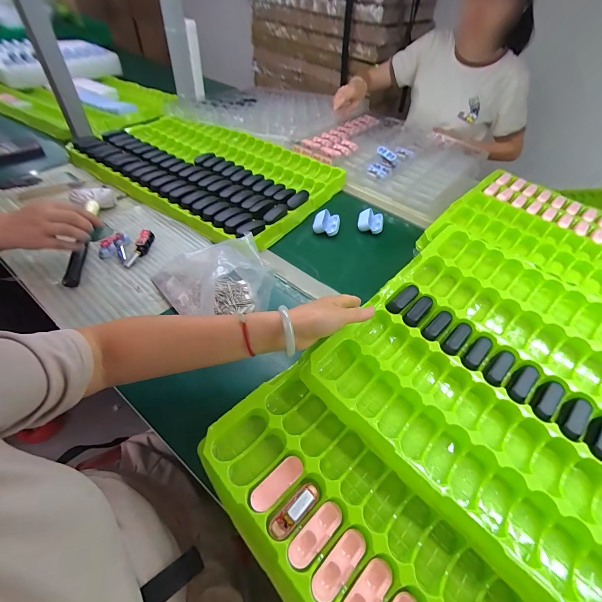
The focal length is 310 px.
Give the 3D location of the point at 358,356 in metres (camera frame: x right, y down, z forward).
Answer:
(0.076, 0.073, 0.413)

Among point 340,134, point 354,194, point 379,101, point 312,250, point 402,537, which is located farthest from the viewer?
point 379,101

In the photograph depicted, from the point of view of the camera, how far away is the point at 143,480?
416 millimetres

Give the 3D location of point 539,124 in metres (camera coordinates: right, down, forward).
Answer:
(0.926, -0.688, 1.212)

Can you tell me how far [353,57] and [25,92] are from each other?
1.10 m

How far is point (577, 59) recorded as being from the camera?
39.62 inches

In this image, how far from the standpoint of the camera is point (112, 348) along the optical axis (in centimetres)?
32.8

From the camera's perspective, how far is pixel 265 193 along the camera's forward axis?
0.69m

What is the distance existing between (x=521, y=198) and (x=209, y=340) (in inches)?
28.50

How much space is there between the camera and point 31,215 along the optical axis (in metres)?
0.46

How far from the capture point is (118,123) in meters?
0.86

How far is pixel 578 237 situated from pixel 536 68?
0.81 m

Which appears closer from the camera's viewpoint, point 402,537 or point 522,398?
point 402,537

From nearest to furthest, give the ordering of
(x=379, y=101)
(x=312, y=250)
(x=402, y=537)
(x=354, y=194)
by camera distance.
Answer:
(x=402, y=537)
(x=312, y=250)
(x=354, y=194)
(x=379, y=101)

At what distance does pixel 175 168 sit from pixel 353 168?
1.464ft

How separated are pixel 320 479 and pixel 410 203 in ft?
2.19

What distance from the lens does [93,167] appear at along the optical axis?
28.07 inches

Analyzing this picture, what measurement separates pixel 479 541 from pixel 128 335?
40.5 centimetres

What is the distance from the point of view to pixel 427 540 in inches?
13.00

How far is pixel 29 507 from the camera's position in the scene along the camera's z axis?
205mm

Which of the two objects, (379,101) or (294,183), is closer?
(294,183)

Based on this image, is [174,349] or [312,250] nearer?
[174,349]

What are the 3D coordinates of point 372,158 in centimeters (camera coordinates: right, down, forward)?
(20.1, -40.0, 87.7)
